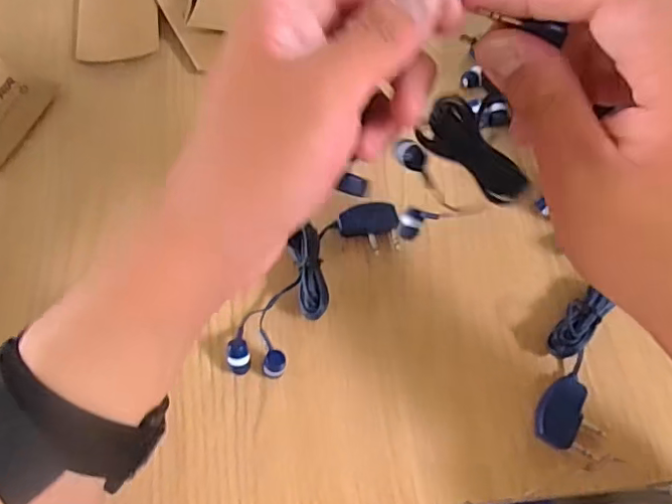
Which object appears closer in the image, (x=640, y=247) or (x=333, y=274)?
(x=640, y=247)

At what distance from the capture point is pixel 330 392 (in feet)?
1.00

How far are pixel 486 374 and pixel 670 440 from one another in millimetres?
91

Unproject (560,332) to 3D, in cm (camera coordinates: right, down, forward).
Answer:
(11.4, 4.1, 31.4)

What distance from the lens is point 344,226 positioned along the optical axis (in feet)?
1.10

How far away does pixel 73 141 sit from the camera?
0.35m

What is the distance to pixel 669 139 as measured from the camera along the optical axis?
0.18 meters

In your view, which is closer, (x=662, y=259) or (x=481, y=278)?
(x=662, y=259)

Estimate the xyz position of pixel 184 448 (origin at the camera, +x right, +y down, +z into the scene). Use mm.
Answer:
(-78, 101, 286)

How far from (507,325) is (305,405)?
120mm

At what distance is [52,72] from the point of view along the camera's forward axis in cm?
36.7

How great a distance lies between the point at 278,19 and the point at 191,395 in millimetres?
203

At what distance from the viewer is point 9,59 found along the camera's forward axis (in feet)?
1.18

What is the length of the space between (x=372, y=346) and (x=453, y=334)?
0.145ft

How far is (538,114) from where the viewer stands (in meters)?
0.20

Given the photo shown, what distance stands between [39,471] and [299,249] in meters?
0.18

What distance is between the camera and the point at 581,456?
30.2cm

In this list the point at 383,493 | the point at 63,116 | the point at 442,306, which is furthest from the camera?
the point at 63,116

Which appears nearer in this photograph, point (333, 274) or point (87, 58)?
point (333, 274)

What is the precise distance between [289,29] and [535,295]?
0.22 m

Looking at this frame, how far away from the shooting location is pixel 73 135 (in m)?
0.35

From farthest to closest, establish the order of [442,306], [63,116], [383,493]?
[63,116], [442,306], [383,493]

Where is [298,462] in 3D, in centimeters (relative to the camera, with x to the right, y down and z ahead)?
(-2.0, 10.6, 29.0)
